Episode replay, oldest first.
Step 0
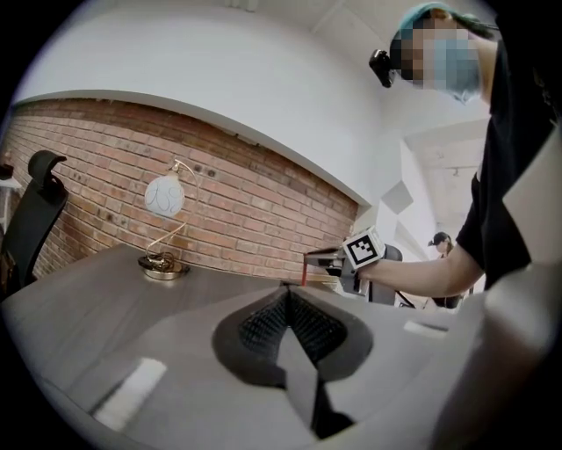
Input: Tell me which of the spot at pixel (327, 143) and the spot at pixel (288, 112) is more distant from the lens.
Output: The spot at pixel (327, 143)
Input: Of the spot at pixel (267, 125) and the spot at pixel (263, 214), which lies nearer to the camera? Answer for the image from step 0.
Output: The spot at pixel (267, 125)
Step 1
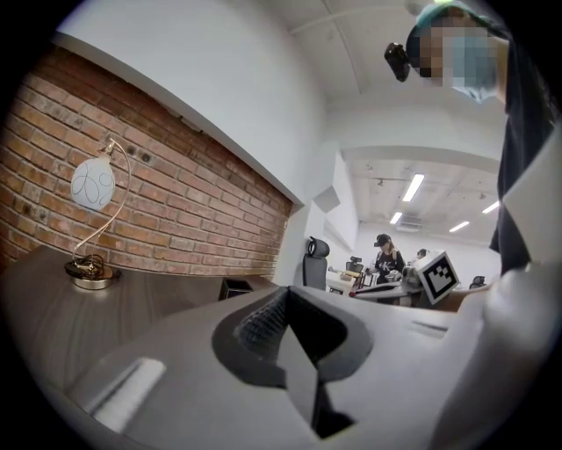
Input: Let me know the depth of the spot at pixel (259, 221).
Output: 92 cm
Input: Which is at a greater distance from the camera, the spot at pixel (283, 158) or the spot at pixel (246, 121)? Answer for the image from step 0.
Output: The spot at pixel (283, 158)
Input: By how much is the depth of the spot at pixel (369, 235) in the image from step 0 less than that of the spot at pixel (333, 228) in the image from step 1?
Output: 176 cm
